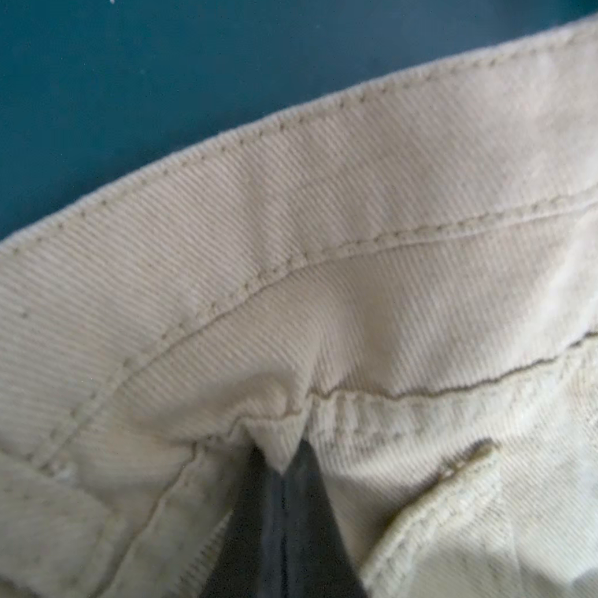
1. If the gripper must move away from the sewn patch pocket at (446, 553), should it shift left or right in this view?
Left
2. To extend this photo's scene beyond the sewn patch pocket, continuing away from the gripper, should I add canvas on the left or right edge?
Right
